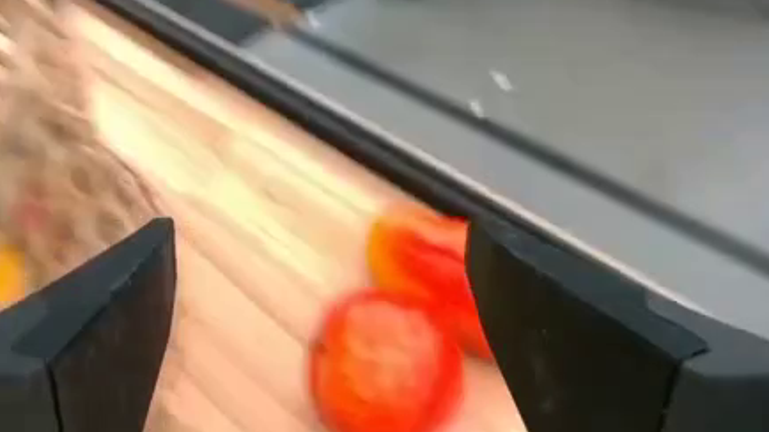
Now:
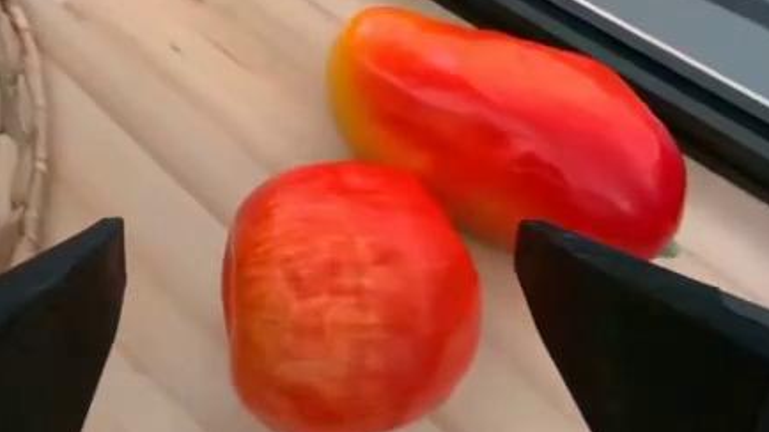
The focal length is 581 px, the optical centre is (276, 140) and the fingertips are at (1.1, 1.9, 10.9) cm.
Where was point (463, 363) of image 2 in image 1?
[457, 401]
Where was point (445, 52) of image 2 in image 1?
[437, 236]
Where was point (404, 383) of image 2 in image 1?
[427, 401]
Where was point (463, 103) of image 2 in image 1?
[447, 264]
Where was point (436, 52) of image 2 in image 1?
[433, 235]
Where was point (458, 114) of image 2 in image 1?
[445, 269]
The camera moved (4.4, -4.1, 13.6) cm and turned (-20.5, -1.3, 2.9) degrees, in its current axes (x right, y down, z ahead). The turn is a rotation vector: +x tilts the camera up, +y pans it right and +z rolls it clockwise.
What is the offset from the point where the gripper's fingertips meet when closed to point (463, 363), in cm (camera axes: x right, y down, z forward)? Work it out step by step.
In image 1: (457, 401)
Lens distortion: small
Without the rotation = (457, 401) rotated by (20.5, 1.3, -2.9) degrees = (463, 170)
Parallax in y = 170 - 363 = -193 px
Pixels from centre = 170 - 140 = 30 px
Depth = (focal length * move down - pixels from centre * move ahead) / parallax = (581 * (-4.1) - 30 * 13.6) / (-193) = (-2382.1 - 408) / (-193) = -2790.1 / (-193) = 14.5 cm
Right of the camera = (x - centre x) * depth / focal length = (463 - 276) * 14.5 / 581 = 4.7 cm
Down from the camera = (y - centre y) * depth / focal length = (363 - 140) * 14.5 / 581 = 5.6 cm
From the fingertips = (right, down, depth) - fingertips = (4.7, 5.6, 14.5) - (1.1, 1.9, 10.9) = (3.6, 3.7, 3.6) cm
Is that point where the fingertips would close? no
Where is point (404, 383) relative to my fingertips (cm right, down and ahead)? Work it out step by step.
In image 1: (427, 401)
Lens distortion: small
Without the rotation = (427, 401) rotated by (20.5, 1.3, -2.9) degrees = (435, 171)
Parallax in y = 171 - 383 = -212 px
Pixels from centre = 171 - 140 = 31 px
Depth = (focal length * move down - pixels from centre * move ahead) / parallax = (581 * (-4.1) - 31 * 13.6) / (-212) = (-2382.1 - 421.6) / (-212) = -2803.7 / (-212) = 13.2 cm
Right of the camera = (x - centre x) * depth / focal length = (404 - 276) * 13.2 / 581 = 2.9 cm
Down from the camera = (y - centre y) * depth / focal length = (383 - 140) * 13.2 / 581 = 5.5 cm
From the fingertips = (right, down, depth) - fingertips = (2.9, 5.5, 13.2) - (1.1, 1.9, 10.9) = (1.8, 3.6, 2.3) cm
Is that point where the fingertips would close? no
